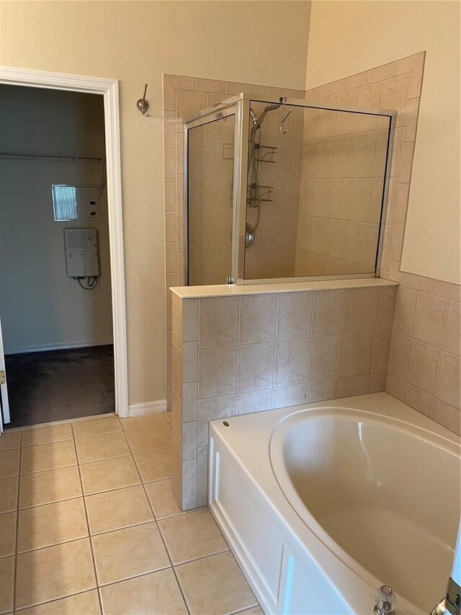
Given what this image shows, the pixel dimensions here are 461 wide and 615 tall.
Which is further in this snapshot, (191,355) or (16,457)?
(16,457)

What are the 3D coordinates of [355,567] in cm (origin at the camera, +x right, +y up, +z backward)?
(37, -77, -132)

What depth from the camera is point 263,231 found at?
2586 millimetres

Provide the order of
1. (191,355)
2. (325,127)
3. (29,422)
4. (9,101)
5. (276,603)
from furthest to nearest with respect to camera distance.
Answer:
(9,101) → (29,422) → (325,127) → (191,355) → (276,603)

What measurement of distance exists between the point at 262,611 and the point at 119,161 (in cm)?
240

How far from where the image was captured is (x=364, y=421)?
2164mm

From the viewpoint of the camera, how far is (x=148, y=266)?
290 centimetres

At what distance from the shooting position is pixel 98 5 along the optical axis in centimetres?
246

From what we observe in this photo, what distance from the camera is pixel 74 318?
4.28 metres

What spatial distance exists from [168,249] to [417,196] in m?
1.52

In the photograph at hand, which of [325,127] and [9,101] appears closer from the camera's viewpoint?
[325,127]

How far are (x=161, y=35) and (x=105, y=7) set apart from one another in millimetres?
333

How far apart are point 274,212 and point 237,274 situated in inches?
26.1

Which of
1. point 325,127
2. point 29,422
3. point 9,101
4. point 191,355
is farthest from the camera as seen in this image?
point 9,101

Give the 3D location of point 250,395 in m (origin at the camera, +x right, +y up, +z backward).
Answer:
(0.10, -0.43, -2.15)

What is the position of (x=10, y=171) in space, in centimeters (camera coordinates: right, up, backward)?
(-189, 116, -380)

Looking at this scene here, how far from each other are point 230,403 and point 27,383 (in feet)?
7.06

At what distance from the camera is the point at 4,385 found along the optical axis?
285cm

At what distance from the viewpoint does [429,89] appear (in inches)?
80.5

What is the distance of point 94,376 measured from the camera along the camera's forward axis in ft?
12.1

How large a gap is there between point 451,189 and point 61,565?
2.32 meters

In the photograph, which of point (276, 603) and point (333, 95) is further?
point (333, 95)

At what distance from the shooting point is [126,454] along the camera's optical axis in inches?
104
